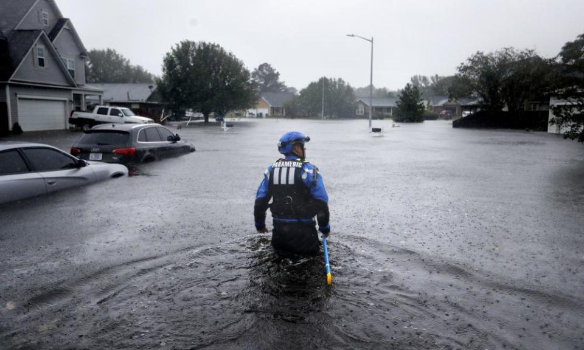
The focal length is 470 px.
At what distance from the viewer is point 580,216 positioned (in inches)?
331

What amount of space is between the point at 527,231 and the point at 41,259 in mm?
6922

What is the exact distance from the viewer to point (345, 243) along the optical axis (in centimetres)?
653

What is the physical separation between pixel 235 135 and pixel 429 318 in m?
28.0

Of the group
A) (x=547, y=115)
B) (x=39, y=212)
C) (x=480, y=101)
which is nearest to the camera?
(x=39, y=212)

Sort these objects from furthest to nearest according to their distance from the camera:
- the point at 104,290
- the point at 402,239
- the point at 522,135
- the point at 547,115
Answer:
the point at 547,115 → the point at 522,135 → the point at 402,239 → the point at 104,290

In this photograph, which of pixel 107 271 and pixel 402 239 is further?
pixel 402 239

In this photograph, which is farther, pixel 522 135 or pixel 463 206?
pixel 522 135

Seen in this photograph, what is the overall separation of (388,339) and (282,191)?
1876 mm

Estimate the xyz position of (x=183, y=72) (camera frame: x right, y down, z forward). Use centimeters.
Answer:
(-1303, -1230, 5675)

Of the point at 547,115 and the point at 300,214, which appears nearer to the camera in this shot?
the point at 300,214

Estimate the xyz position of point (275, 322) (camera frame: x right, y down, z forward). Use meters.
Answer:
(-0.14, 1.26, 4.05)

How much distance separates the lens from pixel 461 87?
5219cm

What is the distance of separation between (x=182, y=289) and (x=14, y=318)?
148cm

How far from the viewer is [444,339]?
3850 mm

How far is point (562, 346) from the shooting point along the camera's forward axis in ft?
12.5

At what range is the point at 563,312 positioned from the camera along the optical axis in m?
4.46

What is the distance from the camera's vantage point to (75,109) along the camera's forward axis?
38.0 metres

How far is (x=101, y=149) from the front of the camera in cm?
1295

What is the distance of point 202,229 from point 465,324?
4.31m

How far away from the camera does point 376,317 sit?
4.22 meters

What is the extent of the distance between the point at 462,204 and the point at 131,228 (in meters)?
6.20

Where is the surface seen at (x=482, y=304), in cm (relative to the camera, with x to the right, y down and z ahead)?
(185, 126, 459)
